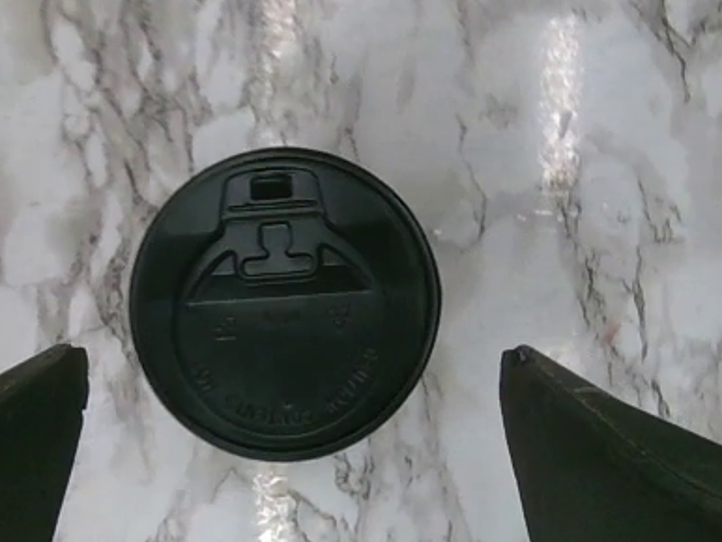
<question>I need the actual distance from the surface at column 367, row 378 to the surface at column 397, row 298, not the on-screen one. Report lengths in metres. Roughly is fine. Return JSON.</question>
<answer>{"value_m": 0.02}</answer>
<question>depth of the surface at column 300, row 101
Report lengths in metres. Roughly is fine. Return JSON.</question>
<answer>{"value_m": 0.32}</answer>
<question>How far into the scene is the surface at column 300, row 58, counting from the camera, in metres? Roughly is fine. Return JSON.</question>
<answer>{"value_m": 0.32}</answer>
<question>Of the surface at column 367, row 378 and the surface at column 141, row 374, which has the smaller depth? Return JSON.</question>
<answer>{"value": "surface at column 367, row 378"}</answer>
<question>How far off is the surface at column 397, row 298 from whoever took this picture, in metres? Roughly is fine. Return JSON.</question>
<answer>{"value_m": 0.20}</answer>
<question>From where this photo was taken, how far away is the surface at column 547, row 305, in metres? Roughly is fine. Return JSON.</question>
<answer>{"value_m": 0.32}</answer>
